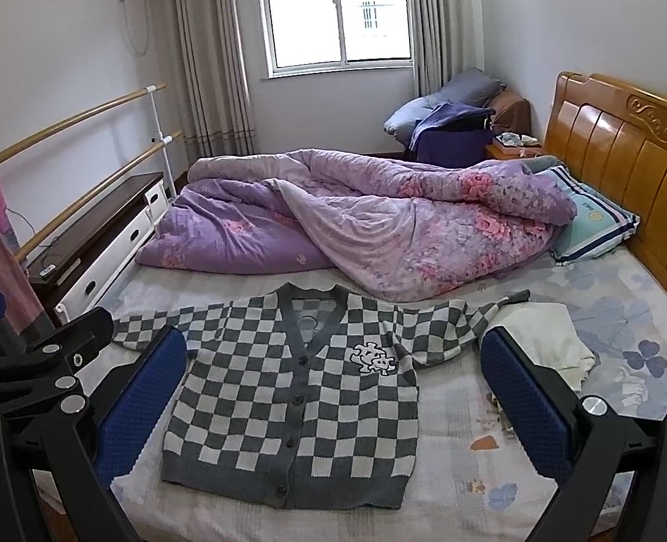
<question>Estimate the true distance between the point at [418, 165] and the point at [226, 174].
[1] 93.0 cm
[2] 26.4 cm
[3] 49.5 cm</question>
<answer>[1]</answer>
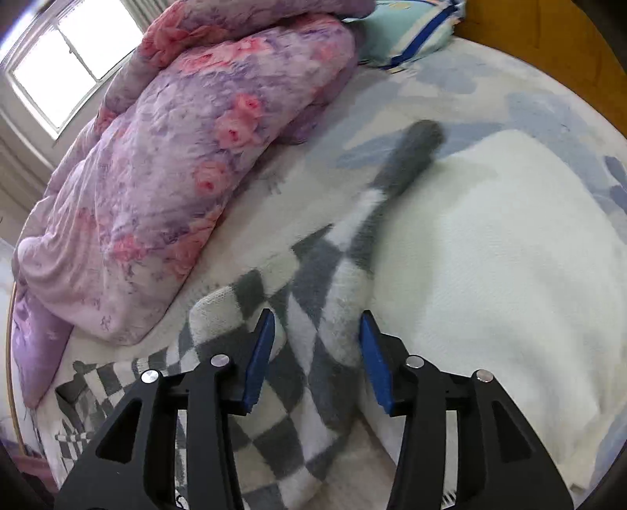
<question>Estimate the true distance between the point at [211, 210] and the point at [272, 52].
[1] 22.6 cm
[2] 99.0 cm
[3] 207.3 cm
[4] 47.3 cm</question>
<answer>[1]</answer>
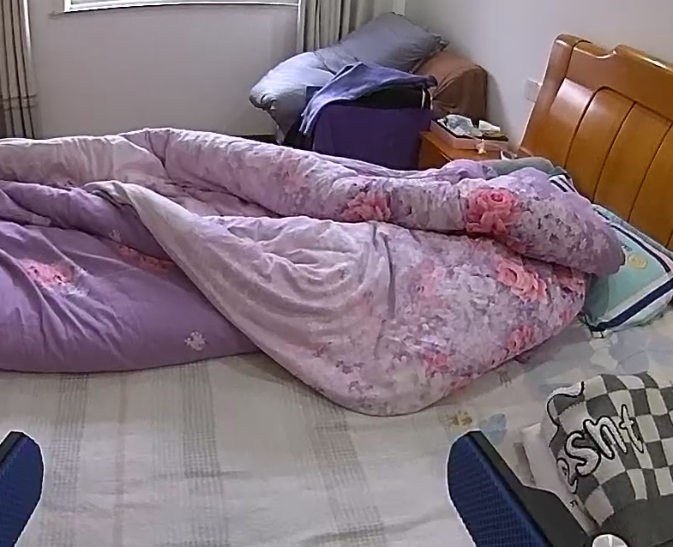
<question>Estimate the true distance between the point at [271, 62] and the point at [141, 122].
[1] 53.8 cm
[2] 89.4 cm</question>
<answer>[2]</answer>
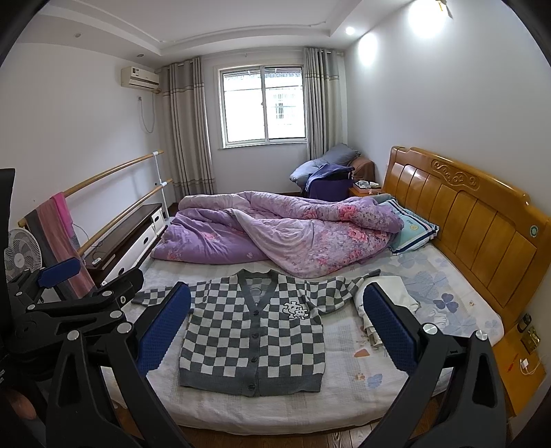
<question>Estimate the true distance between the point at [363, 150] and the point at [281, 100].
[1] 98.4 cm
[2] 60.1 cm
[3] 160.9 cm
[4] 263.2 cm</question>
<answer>[3]</answer>
